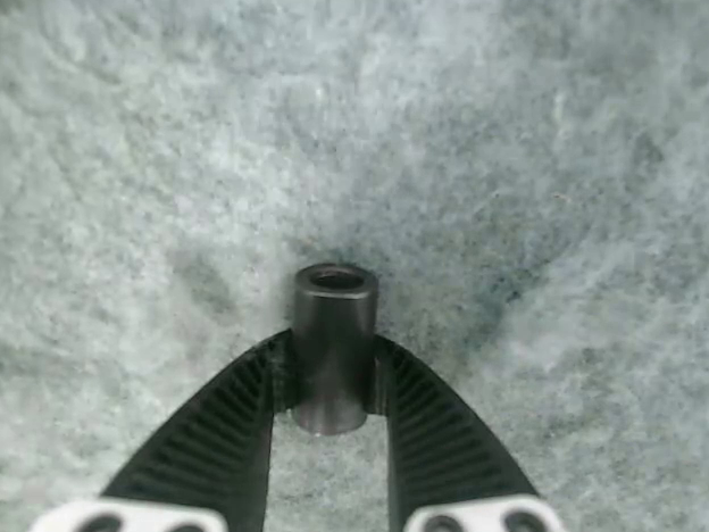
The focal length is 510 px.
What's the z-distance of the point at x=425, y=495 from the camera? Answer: Around 8.0 cm.
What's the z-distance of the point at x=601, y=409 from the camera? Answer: Around 12.5 cm.
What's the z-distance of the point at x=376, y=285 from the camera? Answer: Around 10.8 cm.
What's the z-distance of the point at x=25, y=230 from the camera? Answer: Around 11.5 cm.
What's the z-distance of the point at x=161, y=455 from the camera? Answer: Around 8.6 cm.
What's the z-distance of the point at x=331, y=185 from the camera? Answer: Around 11.0 cm.
